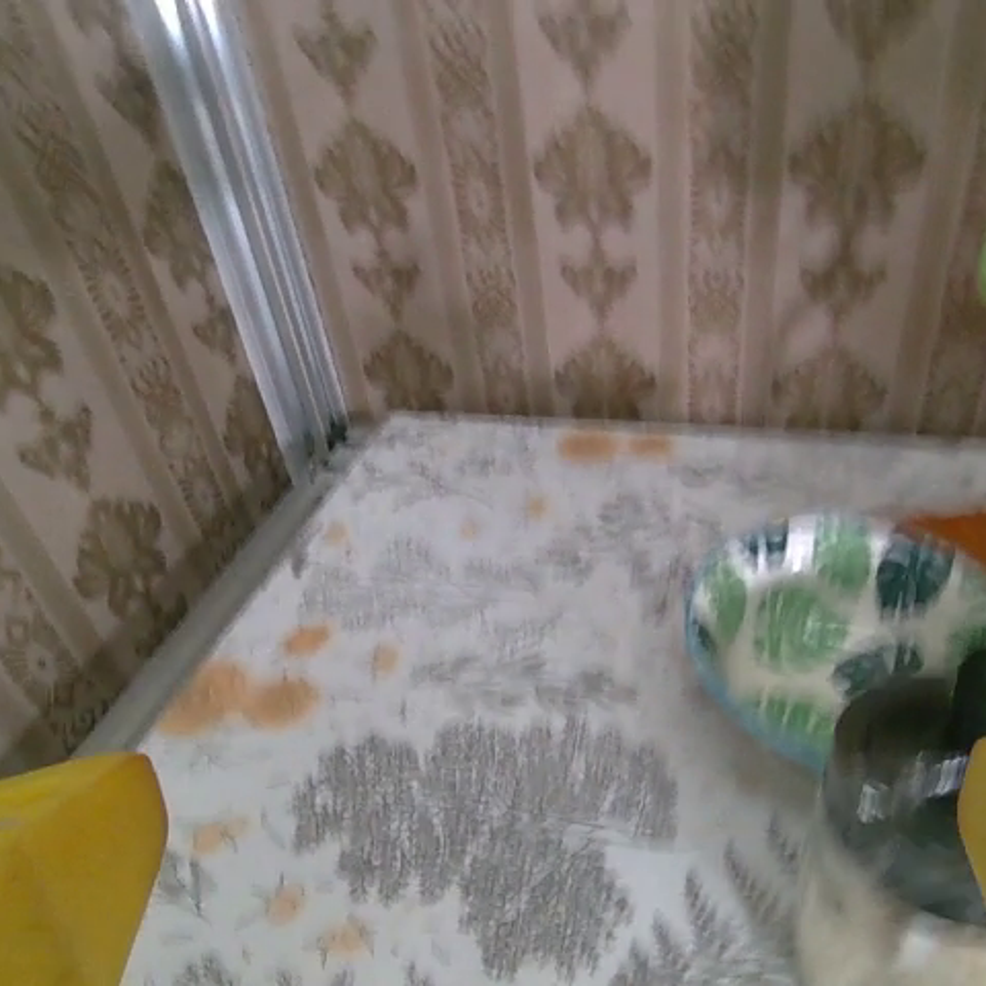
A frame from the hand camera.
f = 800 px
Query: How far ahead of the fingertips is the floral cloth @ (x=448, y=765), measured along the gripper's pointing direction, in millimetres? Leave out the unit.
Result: 182
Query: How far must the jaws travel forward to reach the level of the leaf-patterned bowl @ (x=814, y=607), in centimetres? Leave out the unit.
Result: 22.0
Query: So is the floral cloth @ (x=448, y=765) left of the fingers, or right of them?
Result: left
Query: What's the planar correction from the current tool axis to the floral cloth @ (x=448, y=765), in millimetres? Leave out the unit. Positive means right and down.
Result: -43, 176
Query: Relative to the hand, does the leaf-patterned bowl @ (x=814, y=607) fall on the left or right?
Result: right
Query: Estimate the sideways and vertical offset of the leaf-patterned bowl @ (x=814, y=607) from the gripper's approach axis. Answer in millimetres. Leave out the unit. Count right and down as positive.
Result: 113, 122
